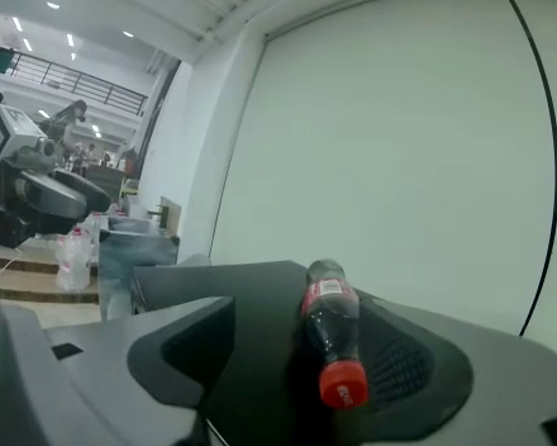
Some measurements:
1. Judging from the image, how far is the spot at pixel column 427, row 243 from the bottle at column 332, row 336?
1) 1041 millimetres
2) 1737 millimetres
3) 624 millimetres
3) 624 millimetres
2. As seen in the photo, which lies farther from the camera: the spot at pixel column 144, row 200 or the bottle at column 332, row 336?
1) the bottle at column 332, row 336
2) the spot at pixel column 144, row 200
2) the spot at pixel column 144, row 200
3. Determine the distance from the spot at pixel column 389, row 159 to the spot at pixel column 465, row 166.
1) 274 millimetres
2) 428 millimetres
1) 274 millimetres
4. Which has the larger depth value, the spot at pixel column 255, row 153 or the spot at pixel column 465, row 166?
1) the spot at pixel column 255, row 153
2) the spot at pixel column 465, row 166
1) the spot at pixel column 255, row 153
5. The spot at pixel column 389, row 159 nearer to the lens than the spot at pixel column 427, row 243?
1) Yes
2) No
2) No
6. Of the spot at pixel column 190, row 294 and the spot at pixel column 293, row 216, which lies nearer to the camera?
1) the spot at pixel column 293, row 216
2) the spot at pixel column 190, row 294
2) the spot at pixel column 190, row 294
